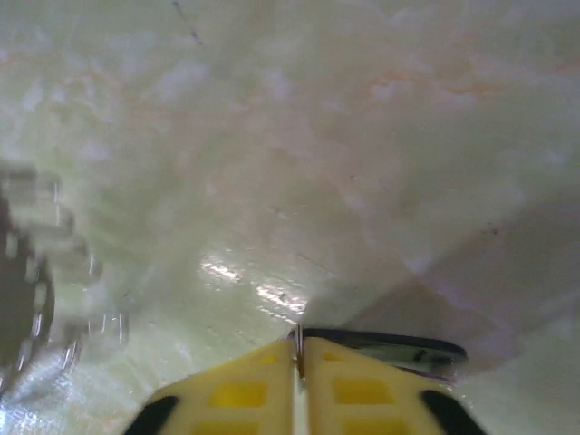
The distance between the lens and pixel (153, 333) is 13.9 cm.
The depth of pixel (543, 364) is 9.6 cm.
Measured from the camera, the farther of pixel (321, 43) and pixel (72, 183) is pixel (72, 183).
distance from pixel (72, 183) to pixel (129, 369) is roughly 8.0 cm
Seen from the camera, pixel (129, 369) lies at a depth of 14.5 cm.
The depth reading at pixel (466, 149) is 9.6 cm.
